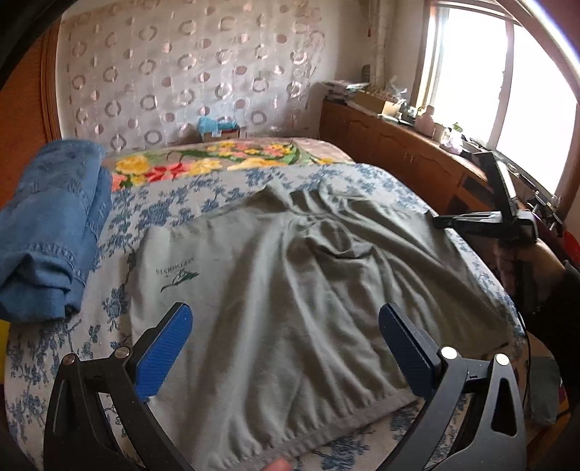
Taking depth into account, the wooden cabinet near (399,163) and the surface at (215,79) are 1.516 meters apart.
Between the small box near (218,130) and the wooden cabinet near (399,163), the one more in the foreground is the wooden cabinet.
As the crow flies, the surface at (368,362) to the small box near (218,130) is 1.776 meters.
Of the surface at (215,79) and the surface at (368,362), the camera is farther from the surface at (215,79).
Looking at the surface at (199,160) and the surface at (370,142), what sits nearer the lens is the surface at (199,160).
Compared with the surface at (297,244), the surface at (279,198) is farther from the lens by 0.053 meters.
The real-world distance between the surface at (370,142) and the surface at (279,198) is approximately 1.529 meters.
